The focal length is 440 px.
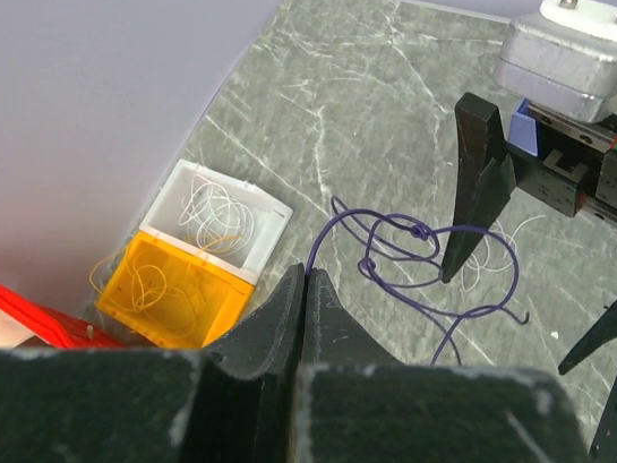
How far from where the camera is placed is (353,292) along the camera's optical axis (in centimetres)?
60.5

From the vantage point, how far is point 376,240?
621 millimetres

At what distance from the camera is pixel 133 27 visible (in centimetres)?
59.9

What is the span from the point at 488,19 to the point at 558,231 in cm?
36.9

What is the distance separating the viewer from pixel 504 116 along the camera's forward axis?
620mm

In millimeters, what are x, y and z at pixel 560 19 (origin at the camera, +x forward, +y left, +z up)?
(139, -82, 69)

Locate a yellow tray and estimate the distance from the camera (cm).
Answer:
(137, 306), 63.5 cm

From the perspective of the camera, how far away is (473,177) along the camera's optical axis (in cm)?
23.9

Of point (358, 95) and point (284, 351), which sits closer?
point (284, 351)

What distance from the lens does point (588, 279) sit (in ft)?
1.724

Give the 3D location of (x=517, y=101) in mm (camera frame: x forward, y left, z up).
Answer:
(627, -306, 190)

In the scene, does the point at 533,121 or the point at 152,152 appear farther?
the point at 152,152

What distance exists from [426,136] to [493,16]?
10.04 inches

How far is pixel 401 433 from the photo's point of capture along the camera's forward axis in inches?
1.20

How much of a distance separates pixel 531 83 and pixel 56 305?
0.727 m

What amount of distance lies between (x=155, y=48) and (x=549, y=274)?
24.45 inches

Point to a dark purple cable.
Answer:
[420, 253]

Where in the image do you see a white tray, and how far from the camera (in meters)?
(264,232), 0.628 meters

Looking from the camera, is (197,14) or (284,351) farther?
(197,14)

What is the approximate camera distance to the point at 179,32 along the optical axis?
26.28 inches
